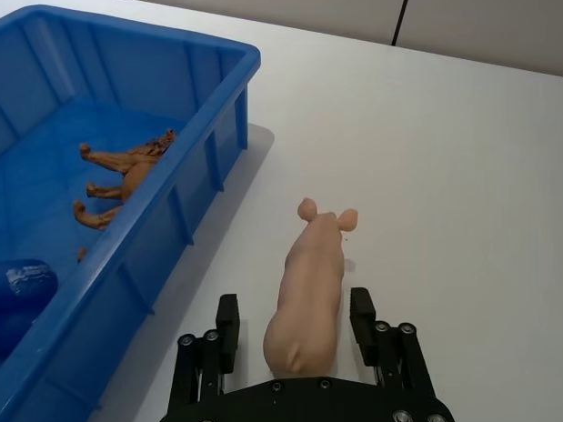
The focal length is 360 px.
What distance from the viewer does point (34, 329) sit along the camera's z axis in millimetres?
112

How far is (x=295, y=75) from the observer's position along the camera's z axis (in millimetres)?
351

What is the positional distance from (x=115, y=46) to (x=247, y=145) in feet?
0.384

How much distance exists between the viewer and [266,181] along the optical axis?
0.256 meters

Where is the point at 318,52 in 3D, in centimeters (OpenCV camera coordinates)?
(4.0, -17.0, 38.3)

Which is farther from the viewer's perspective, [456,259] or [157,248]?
[456,259]

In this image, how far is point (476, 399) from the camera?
17.0 centimetres

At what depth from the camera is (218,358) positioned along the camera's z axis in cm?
13.9

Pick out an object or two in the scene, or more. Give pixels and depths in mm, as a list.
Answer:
- brown horse-like doll (126, 168): 221 mm
- pink pig doll (313, 277): 155 mm
- blue box (191, 145): 173 mm

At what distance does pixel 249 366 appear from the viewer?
17.4 cm

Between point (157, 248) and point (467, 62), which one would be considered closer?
point (157, 248)

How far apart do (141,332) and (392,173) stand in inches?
7.87

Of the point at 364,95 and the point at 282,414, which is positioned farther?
the point at 364,95

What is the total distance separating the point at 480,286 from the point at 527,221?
0.243ft

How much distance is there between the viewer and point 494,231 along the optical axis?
9.39 inches

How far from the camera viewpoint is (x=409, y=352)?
0.139 metres

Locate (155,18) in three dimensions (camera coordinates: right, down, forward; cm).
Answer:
(-14.4, -22.1, 41.0)

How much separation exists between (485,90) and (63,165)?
0.383m
